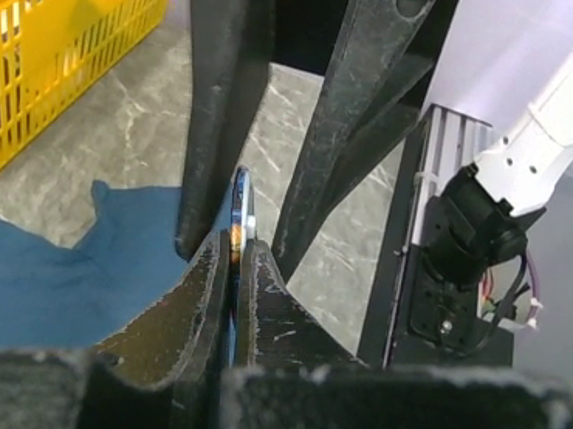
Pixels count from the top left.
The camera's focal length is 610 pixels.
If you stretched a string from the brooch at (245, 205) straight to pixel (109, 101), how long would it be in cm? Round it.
61
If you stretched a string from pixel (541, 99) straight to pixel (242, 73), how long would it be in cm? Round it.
42
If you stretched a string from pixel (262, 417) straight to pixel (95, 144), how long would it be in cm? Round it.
67
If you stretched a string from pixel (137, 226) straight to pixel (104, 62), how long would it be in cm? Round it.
23
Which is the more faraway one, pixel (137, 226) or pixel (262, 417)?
pixel (137, 226)
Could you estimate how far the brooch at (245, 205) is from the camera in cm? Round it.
15
